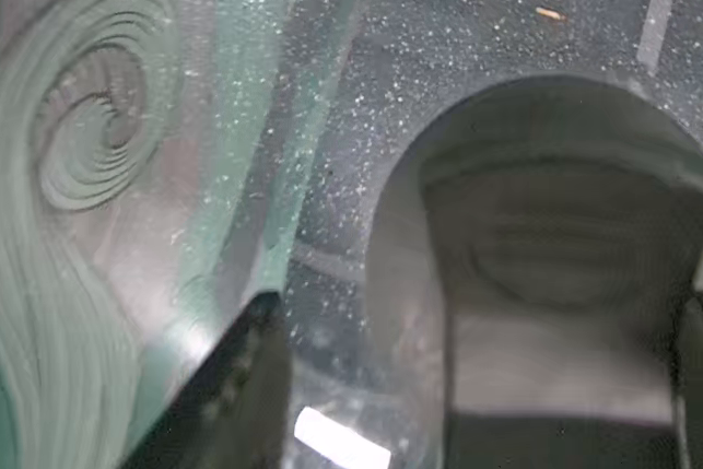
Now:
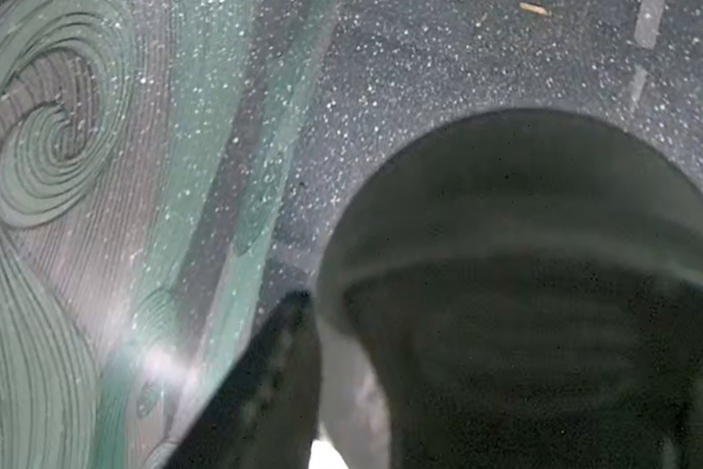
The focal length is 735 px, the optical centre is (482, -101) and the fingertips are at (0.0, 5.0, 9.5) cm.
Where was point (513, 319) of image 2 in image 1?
[544, 217]
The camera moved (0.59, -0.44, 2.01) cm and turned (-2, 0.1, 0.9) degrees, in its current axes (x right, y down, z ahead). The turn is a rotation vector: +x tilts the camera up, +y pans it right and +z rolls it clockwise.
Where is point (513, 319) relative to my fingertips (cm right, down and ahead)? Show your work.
Match in image 1: (544, 217)
Lens distortion: small
Corrected for the turn = (544, 217) rotated by (2, -0.1, -0.9) degrees = (547, 186)
Disparity in y = 186 - 319 = -133 px
Pixels from centre = 186 - (-101) = 287 px
Depth = (focal length · move down - pixels from centre · move ahead) / disparity = (735 · (-0.44) - 287 · 2.01) / (-133) = (-323.4 - 576.87) / (-133) = -900.27 / (-133) = 6.8 cm
Right of the camera ≈ 0.3 cm
Down from the camera ≈ 3.6 cm
Offset = (right, down, depth) - fingertips = (0.3, 3.6, 6.8) - (0.0, 5.0, 9.5) = (0.3, -1.4, -2.7) cm
If I closed now, would that point be between the fingertips? no
